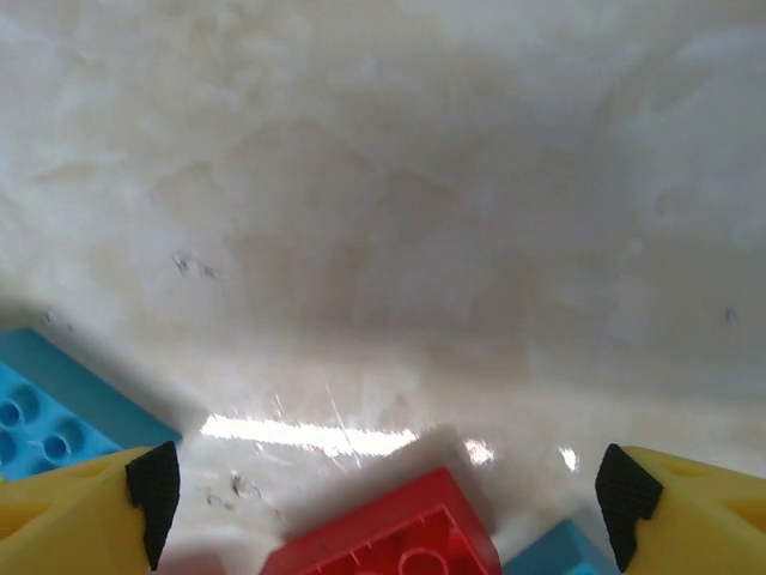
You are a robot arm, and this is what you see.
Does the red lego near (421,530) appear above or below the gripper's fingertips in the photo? below
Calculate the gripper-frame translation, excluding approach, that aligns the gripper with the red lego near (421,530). right 0.4 inches / down 1.6 inches
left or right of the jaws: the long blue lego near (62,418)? left
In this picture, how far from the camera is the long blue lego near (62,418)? approximately 5.3 inches
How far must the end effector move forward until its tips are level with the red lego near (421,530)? approximately 0.7 inches
